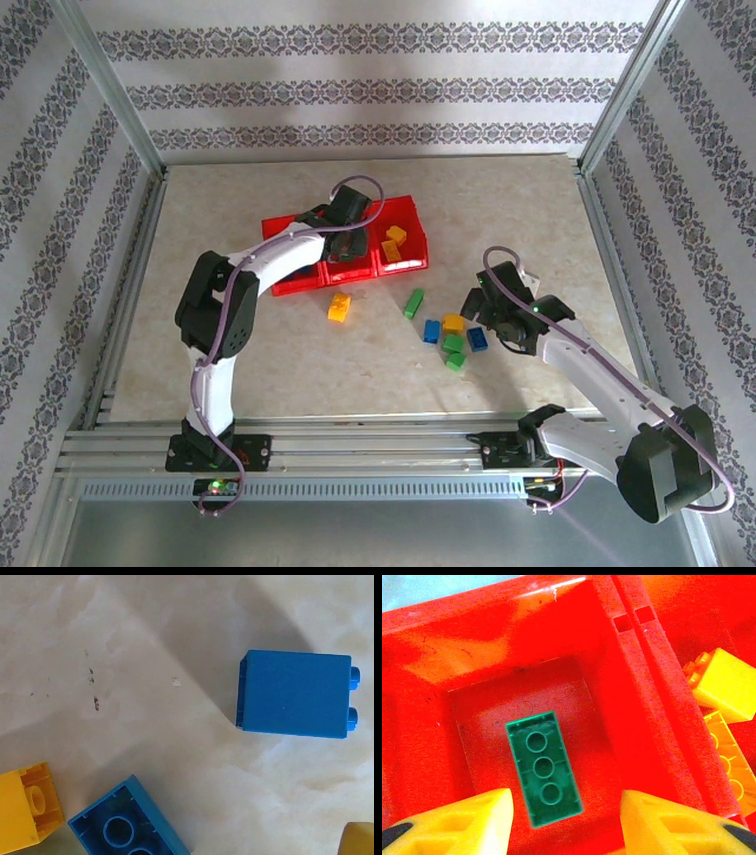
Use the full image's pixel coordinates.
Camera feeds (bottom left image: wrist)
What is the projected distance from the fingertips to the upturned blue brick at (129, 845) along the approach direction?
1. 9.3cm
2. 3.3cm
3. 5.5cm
3

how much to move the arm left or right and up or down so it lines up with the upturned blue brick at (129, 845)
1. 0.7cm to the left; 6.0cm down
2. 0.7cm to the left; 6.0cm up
1

